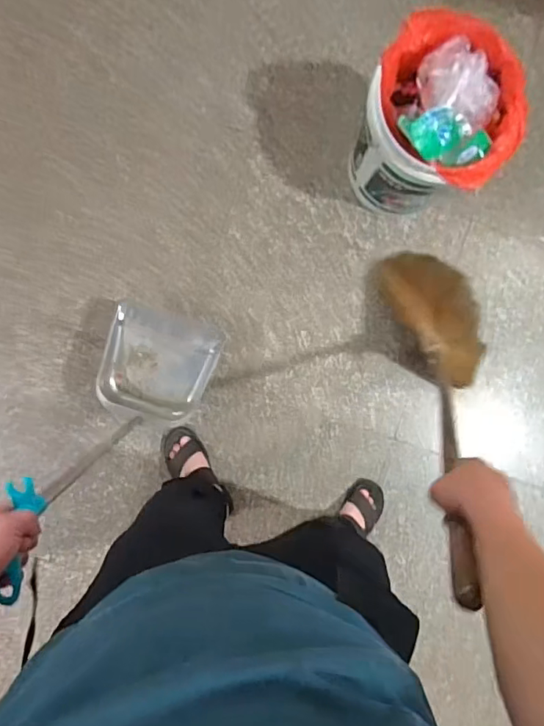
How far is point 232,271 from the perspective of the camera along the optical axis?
4.542ft

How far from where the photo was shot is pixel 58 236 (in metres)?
1.365

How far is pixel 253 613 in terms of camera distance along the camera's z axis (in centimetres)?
31.1

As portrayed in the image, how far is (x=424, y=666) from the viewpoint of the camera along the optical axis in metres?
1.348

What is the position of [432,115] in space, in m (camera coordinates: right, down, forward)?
(0.306, -0.464, 1.076)

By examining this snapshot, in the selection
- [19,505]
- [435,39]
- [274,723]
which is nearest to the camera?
[274,723]

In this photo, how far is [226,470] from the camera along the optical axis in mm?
1347

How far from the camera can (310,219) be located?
1406 millimetres

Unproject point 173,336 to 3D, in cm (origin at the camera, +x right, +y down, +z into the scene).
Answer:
(-23.2, -5.6, 124.5)

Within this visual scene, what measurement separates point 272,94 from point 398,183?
46.1 centimetres

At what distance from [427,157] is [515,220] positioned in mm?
487

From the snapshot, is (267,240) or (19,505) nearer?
(19,505)

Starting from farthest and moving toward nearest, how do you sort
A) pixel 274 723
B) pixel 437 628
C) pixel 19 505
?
pixel 437 628
pixel 19 505
pixel 274 723

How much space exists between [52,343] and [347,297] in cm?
77.7

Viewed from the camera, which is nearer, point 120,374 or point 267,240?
point 120,374

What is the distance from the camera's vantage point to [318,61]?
4.684 feet

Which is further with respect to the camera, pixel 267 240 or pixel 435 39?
pixel 267 240

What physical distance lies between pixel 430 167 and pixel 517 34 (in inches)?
24.09

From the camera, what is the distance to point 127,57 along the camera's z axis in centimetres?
140.5

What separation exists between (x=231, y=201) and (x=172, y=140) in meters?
0.214

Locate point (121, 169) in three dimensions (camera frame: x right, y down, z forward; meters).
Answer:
(-0.380, -0.477, 1.387)

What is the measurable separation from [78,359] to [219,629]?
1198 millimetres

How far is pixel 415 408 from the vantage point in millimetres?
1388
